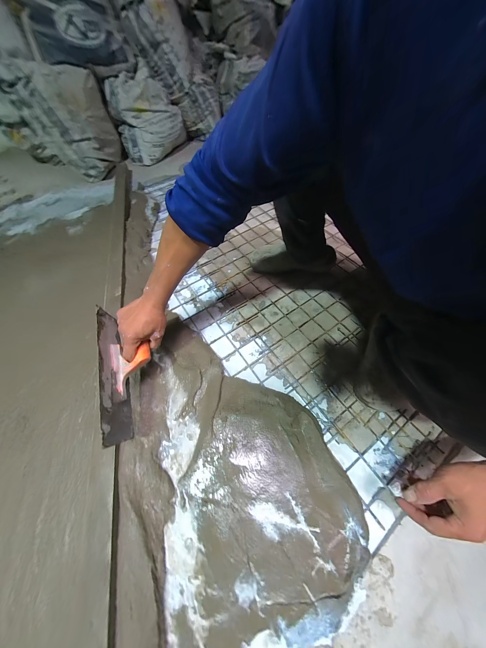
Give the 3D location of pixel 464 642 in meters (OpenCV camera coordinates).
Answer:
(0.328, 0.470, 0.310)

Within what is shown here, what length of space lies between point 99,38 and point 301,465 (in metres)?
1.725

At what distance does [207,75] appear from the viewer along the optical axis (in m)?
1.222

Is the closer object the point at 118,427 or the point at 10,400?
the point at 118,427

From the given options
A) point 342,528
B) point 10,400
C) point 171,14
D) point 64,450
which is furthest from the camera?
point 171,14

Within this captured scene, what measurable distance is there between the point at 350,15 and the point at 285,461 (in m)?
0.546

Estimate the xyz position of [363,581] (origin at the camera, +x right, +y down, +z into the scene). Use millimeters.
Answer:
(196, 419, 341)

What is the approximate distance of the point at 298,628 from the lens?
12.52 inches

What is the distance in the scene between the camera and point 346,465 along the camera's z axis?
42.9cm

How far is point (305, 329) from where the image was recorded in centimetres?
59.6

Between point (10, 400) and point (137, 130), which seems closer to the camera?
point (10, 400)

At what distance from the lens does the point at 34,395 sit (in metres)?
0.503

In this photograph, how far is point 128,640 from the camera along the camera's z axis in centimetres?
29.1

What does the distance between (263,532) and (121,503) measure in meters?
0.254

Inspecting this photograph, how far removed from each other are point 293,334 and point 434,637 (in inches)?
21.18

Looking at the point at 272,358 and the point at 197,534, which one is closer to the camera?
the point at 197,534

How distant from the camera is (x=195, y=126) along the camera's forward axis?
4.103 feet

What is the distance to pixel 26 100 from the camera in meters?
0.887

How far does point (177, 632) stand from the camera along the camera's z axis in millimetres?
315

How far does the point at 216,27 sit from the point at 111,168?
3.243ft

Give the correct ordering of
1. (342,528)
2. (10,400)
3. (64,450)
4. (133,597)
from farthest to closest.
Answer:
(10,400) → (64,450) → (342,528) → (133,597)

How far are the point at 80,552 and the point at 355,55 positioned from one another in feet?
2.242

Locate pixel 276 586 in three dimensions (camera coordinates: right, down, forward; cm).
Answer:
(5.4, 42.5, 33.9)
